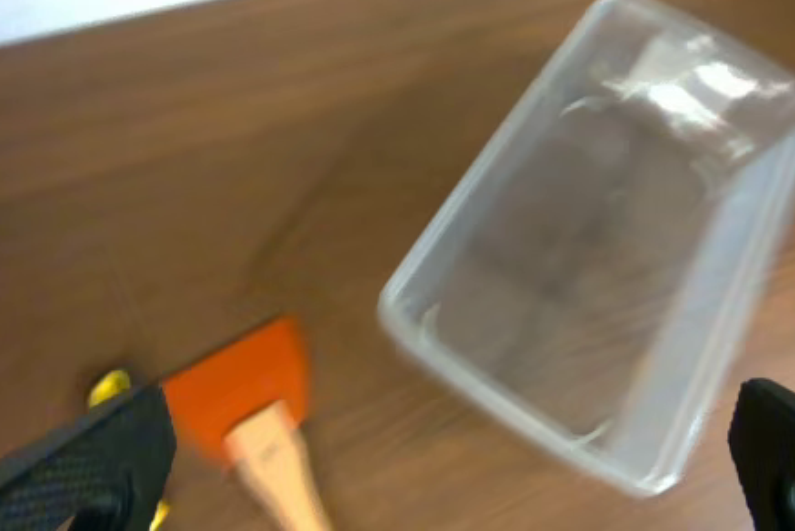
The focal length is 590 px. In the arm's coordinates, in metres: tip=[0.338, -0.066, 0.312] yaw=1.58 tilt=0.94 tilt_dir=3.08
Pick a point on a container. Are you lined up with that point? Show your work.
Container: pixel (573, 291)
Spot straight below the gripper: (400, 490)
Error right in the picture ≈ 0.122 m
Error up in the picture ≈ 0.139 m
Picture right, in the arm's axes = (cos(yaw), sin(yaw)) = (cos(1.58), sin(1.58)) = (-0.009, 1.000)
Picture up, in the arm's axes = (-sin(yaw), cos(yaw)) = (-1.000, -0.009)
Move = error right × picture right + error up × picture up = 0.122 × (-0.009, 1.000) + 0.139 × (-1.000, -0.009) = (-0.140, 0.121) m
Goal = tip + move = (0.338, -0.066) + (-0.140, 0.121) = (0.198, 0.055) m
Distance to move = √((-0.140)² + 0.121²) = 0.185 m
Lined up (within 0.02 m)? 0.185 ≥ 0.02, so no
